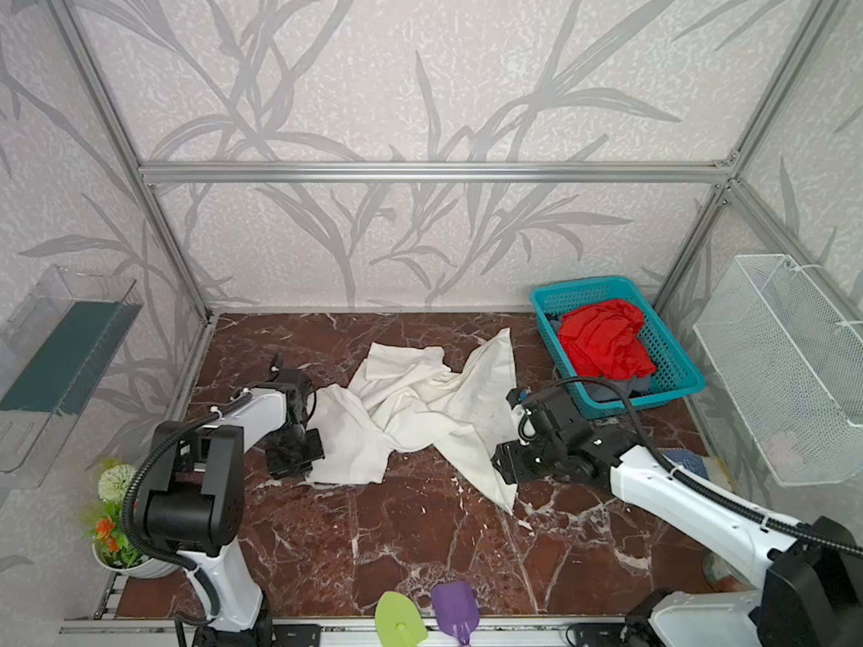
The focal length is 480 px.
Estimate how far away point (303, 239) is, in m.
1.120
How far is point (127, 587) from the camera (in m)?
0.817
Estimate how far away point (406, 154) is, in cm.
97.0
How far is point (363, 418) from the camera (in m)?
0.986
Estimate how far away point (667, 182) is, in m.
1.018
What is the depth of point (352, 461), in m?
0.952
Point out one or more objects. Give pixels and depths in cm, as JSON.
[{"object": "aluminium frame crossbar", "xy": [684, 173], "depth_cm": 97.4}, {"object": "pink object in wire basket", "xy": [779, 453], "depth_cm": 75.1}, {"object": "green toy shovel", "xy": [401, 632], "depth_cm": 76.3}, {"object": "purple toy shovel", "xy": [456, 603], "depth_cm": 79.0}, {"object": "red t-shirt", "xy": [600, 342], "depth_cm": 103.1}]
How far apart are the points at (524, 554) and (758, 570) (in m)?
0.453
